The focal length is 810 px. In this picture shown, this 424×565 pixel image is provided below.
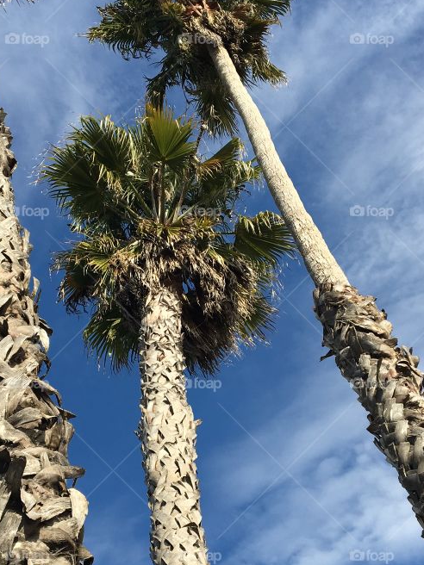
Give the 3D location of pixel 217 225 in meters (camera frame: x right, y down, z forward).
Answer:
(0.08, -0.81, 11.64)

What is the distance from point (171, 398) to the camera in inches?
344

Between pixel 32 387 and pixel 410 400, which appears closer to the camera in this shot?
pixel 32 387

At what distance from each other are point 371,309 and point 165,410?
268 centimetres

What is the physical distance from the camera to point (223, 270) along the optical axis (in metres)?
11.1

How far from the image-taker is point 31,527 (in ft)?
10.9

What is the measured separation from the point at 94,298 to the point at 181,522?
15.1ft

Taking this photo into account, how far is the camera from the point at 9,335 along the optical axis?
4.23 m

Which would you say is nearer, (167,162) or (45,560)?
(45,560)

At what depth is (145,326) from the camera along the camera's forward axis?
985 cm

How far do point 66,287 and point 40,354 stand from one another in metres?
7.67

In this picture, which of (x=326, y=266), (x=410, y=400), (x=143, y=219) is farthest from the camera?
(x=143, y=219)

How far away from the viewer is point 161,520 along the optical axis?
757 centimetres

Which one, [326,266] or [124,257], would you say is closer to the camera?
[326,266]

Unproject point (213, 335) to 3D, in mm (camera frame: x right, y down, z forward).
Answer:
(16, 749, 11382)

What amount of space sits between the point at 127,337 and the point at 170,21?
465 cm

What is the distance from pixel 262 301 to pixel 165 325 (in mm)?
2679

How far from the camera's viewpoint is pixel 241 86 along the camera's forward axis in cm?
1075

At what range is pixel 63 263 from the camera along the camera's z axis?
38.3 feet

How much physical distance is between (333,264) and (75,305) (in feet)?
17.3

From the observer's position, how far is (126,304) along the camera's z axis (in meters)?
10.9

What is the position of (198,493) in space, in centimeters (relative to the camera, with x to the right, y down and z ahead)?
(-13, 210, 793)

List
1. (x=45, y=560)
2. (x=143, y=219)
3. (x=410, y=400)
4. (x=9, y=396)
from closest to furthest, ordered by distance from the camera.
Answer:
(x=45, y=560), (x=9, y=396), (x=410, y=400), (x=143, y=219)
